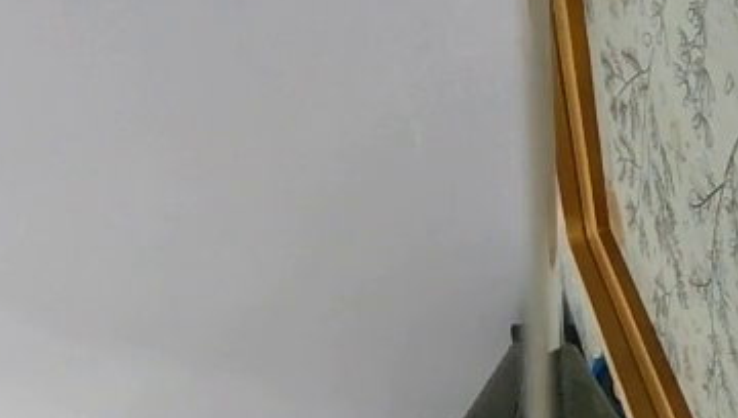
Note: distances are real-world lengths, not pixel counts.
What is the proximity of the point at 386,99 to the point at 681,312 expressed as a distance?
1.017 feet

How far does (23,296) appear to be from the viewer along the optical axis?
66.5cm

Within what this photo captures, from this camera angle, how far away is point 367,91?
55.7cm

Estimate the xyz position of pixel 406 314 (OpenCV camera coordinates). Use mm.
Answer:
(33, 87, 733)

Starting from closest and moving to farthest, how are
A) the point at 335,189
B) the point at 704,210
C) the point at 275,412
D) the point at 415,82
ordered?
the point at 704,210, the point at 415,82, the point at 335,189, the point at 275,412

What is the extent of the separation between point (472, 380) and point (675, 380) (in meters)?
0.515

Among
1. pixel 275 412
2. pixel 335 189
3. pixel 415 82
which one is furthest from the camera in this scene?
pixel 275 412

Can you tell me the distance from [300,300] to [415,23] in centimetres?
26.3

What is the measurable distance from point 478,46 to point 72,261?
0.312 m

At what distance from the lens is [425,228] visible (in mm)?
657

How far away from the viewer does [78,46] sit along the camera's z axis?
52.0 cm

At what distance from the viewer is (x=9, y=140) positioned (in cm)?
56.4

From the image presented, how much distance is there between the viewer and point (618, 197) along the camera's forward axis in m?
0.360

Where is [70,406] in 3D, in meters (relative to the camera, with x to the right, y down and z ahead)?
(-0.235, 0.161, 0.770)

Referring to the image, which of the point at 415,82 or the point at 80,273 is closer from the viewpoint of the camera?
the point at 415,82

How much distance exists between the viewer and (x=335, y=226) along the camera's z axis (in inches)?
25.38

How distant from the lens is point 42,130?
0.559 meters

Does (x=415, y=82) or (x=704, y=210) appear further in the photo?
(x=415, y=82)

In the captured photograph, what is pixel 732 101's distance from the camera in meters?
0.185

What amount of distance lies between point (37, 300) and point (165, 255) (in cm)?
9.8

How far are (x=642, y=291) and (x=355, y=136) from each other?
274 mm

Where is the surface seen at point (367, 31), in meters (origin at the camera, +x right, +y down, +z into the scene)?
(0.002, -0.102, 0.526)

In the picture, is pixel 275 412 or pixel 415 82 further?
pixel 275 412
